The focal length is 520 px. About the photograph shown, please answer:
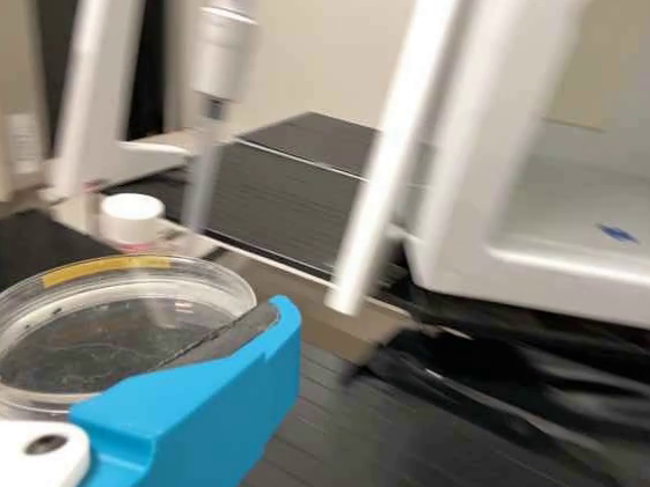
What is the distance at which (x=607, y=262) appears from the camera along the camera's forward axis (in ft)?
1.157

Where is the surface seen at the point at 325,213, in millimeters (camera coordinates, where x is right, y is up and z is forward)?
(0, 33, 571)

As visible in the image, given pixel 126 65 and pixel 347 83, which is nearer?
pixel 126 65

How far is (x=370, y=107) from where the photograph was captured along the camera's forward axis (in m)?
1.047

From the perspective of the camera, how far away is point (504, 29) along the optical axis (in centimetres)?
26.9

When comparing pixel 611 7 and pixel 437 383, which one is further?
pixel 611 7

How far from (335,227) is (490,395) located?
0.832 ft

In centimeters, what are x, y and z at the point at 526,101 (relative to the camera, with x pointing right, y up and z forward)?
(11.1, 7.8, 28.7)

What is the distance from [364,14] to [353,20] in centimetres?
2.2

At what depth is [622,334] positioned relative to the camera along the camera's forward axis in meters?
0.366

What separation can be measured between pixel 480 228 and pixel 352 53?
78.9 cm

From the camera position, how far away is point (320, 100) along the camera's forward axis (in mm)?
1069

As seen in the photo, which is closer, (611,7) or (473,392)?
(473,392)

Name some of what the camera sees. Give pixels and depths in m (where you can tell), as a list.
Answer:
- petri dish (115,339)
- white-capped bottle (133,222): 0.401 m

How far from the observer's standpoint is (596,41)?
50.7cm

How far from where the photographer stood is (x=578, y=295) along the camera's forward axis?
349 mm

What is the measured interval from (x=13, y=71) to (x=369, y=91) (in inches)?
28.64

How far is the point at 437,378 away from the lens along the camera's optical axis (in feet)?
1.167
